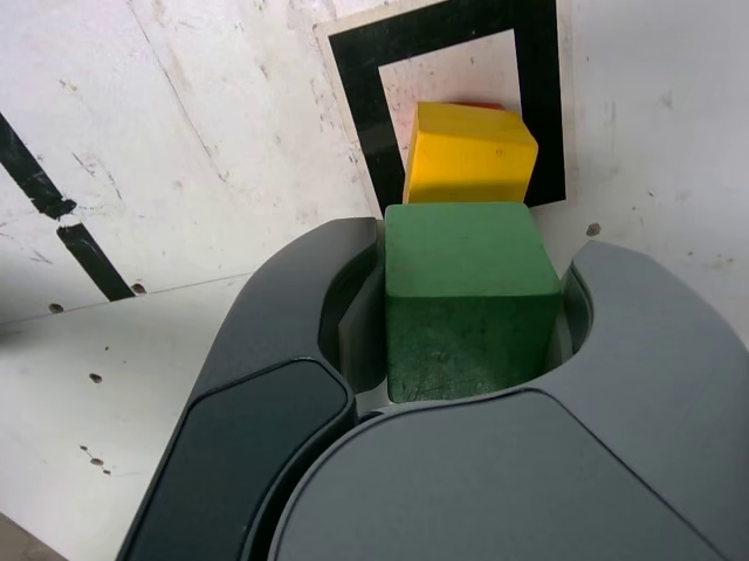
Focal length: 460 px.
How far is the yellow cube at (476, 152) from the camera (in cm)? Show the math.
Real span ≈ 4.1 cm
Endpoints: (410, 152), (537, 152)
Span in the image = 537 − 410 = 127 px
Depth = focal length × real span ÷ span in the image = 460 × 4.1 ÷ 127 = 14.9 cm
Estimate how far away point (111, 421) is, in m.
0.372
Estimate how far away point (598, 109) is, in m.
0.213
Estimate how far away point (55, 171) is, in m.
0.245
